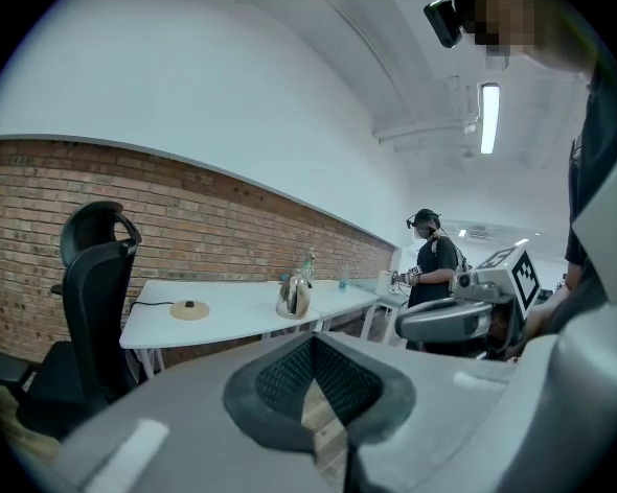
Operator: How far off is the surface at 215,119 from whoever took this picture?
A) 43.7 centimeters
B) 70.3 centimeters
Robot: B
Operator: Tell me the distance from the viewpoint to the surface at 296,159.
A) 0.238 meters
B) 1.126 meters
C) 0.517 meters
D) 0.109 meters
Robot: B
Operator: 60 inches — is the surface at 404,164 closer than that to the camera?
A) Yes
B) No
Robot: B
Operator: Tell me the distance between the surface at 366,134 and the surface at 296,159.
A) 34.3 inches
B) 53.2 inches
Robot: B
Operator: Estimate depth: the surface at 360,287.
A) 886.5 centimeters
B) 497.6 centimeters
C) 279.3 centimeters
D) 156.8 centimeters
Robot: D
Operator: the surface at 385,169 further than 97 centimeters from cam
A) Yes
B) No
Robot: A
